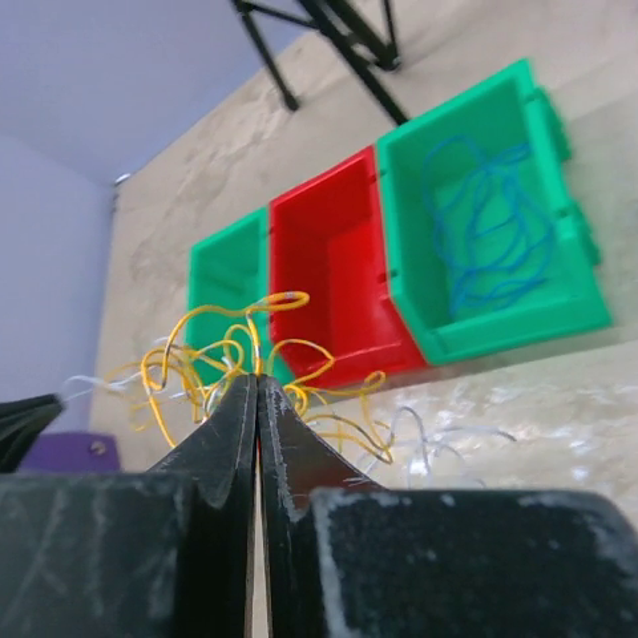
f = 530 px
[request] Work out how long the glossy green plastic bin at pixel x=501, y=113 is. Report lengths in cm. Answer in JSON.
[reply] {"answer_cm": 18.2}
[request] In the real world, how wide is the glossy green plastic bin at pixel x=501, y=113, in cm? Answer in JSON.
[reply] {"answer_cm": 11.9}
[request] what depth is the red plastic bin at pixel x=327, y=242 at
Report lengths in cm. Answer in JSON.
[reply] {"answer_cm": 52.6}
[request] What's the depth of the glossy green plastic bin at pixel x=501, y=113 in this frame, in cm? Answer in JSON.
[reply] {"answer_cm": 37.6}
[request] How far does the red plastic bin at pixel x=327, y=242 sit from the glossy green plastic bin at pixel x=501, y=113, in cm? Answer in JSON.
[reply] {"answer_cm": 19.7}
